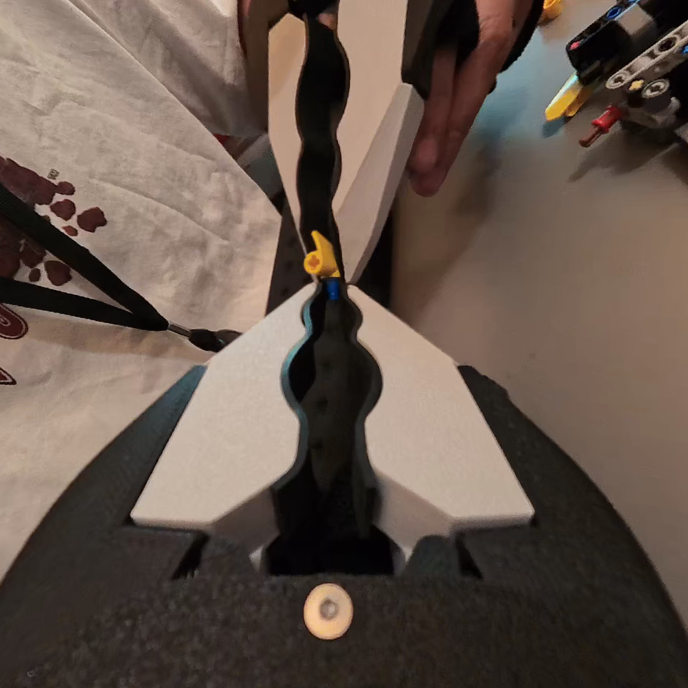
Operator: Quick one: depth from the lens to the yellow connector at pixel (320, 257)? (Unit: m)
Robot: It's roughly 0.136 m from the lens.
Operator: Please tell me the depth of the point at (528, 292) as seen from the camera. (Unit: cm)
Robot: Maybe 17.7 cm.
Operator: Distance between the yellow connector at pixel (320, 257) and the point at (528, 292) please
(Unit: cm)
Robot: The distance is about 9.7 cm.
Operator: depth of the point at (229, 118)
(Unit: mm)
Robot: The camera is 357 mm from the point at (229, 118).
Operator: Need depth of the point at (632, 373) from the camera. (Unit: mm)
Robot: The point at (632, 373) sits about 141 mm away.
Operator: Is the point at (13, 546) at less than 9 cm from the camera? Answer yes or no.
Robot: no
